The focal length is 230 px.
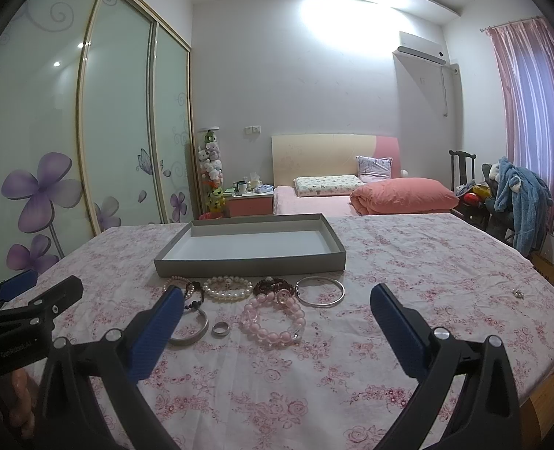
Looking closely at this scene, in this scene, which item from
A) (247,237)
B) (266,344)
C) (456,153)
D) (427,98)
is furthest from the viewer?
(427,98)

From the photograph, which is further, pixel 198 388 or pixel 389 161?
pixel 389 161

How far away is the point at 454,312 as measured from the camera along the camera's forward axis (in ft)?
0.71

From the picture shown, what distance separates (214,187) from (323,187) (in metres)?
1.13

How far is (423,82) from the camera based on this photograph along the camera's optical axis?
201.3cm

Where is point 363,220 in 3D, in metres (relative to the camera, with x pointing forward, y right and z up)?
(0.570, 0.229, 0.011)

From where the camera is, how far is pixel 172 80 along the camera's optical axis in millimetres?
1671

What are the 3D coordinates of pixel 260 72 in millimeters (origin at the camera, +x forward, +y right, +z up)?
(2062, -183, 1675)

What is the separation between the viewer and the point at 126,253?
44.7 centimetres

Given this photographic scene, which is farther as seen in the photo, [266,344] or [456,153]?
[456,153]

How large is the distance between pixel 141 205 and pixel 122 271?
1.24 metres

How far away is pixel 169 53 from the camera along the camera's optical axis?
1.50m

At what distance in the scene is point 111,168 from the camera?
104.1 cm

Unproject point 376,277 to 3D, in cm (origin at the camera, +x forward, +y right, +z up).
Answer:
(32.7, 15.8, -8.3)

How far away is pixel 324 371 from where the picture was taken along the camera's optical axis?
0.18 meters

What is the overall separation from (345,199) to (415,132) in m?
1.51

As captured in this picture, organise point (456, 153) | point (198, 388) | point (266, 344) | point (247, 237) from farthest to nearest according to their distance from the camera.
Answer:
point (456, 153)
point (247, 237)
point (266, 344)
point (198, 388)

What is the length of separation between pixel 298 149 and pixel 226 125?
837 mm

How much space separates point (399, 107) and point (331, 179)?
134.8cm

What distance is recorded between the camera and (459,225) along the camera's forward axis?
490 mm

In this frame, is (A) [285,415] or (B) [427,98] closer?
(A) [285,415]

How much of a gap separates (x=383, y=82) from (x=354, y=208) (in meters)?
1.75

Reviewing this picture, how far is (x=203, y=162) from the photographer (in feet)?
7.21
